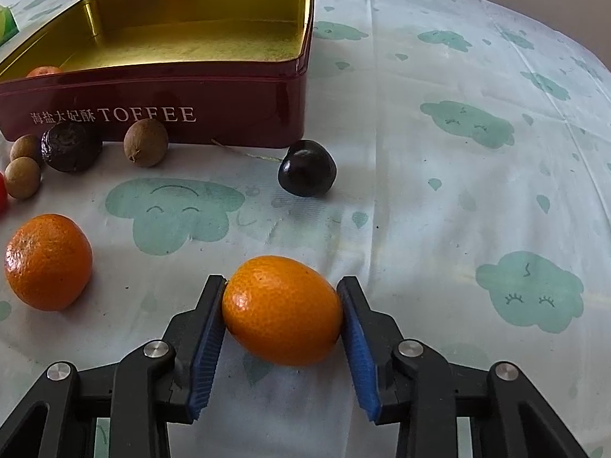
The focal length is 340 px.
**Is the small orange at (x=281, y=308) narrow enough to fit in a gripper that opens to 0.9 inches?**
no

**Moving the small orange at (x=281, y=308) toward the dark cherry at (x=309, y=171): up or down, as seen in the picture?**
up

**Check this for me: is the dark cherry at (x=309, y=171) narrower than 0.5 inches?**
no

